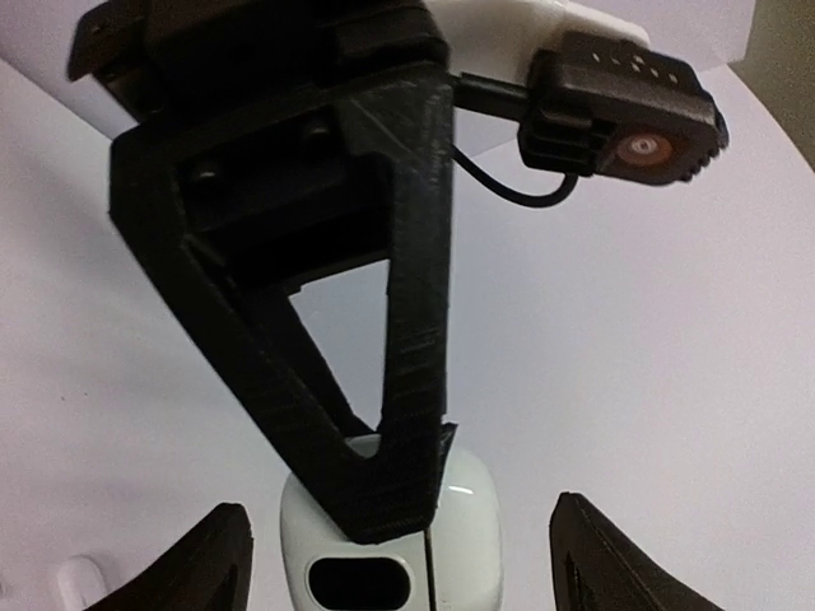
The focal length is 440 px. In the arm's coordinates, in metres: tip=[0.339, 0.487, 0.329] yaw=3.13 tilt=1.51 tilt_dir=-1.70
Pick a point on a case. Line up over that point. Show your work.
Case: pixel (460, 542)
Spot straight below the gripper: left of the picture
Offset right in the picture ~ -0.011 m (measured parallel to the ground, though from here the point appears right of the landing spot)
Offset up in the picture ~ -0.012 m
Picture right, in the arm's axes = (cos(yaw), sin(yaw)) = (cos(3.13), sin(3.13)) = (-1.000, 0.012)
Picture up, in the arm's axes = (-sin(yaw), cos(yaw)) = (-0.012, -1.000)
Move = offset right * picture right + offset up * picture up = -0.011 * (-1.000, 0.012) + (-0.012) * (-0.012, -1.000) = (0.011, 0.012) m
Goal = tip + move = (0.339, 0.487) + (0.011, 0.012) = (0.350, 0.499) m
Distance to move = sqrt(0.011**2 + 0.012**2) = 0.016 m
Already lined up (within 0.02 m)? 0.016 < 0.02, so yes
